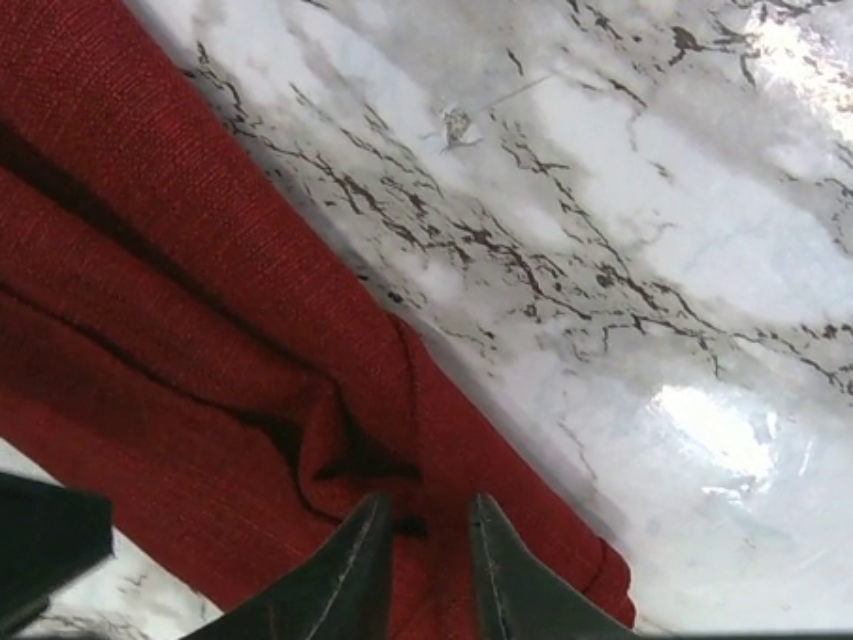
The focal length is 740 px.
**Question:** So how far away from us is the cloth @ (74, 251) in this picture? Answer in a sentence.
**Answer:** It's about 14.6 cm away.

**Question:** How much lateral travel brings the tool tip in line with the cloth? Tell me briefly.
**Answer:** 7.0 cm to the left, more or less.

